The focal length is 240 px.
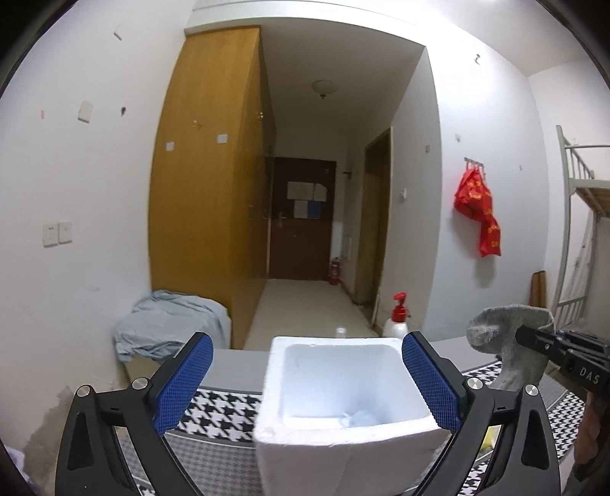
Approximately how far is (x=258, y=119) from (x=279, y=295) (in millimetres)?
2221

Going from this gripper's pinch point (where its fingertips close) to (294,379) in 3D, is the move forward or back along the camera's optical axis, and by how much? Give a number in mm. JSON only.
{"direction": "forward", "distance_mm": 167}

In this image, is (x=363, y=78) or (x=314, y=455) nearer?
(x=314, y=455)

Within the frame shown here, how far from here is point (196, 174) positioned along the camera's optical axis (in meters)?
1.226

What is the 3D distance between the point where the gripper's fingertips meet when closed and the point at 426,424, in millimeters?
144

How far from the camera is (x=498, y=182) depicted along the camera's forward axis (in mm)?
1257

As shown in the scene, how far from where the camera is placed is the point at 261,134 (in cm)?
202.8

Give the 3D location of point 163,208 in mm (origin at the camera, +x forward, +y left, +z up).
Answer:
(1249, 903, 355)

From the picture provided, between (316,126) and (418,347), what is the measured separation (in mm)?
3988

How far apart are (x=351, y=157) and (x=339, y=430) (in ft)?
12.232

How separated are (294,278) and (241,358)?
11.544ft

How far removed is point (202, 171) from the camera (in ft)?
4.018

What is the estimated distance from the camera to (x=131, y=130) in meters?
0.867

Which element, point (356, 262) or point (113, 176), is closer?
point (113, 176)

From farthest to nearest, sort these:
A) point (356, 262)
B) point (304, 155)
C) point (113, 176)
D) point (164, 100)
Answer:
1. point (304, 155)
2. point (356, 262)
3. point (164, 100)
4. point (113, 176)

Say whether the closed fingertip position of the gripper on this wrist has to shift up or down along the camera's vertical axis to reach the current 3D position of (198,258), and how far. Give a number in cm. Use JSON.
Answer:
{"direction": "up", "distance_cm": 7.5}

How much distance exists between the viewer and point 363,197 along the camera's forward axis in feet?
9.043

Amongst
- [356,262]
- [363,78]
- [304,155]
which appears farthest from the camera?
[304,155]

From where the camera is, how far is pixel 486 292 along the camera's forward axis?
141.7 centimetres

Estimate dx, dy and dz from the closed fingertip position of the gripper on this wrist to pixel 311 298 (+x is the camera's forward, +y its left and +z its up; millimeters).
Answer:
(3020, -58, -417)

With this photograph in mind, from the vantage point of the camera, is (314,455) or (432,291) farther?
(432,291)

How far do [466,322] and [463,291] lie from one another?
276 millimetres

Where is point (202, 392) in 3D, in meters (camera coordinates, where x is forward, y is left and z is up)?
(0.368, 0.198, -0.240)

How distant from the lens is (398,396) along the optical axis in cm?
24.1

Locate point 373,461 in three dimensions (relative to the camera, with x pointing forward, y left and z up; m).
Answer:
(0.144, -0.057, -0.169)

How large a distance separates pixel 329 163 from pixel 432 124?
259.0 centimetres

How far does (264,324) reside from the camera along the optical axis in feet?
7.578
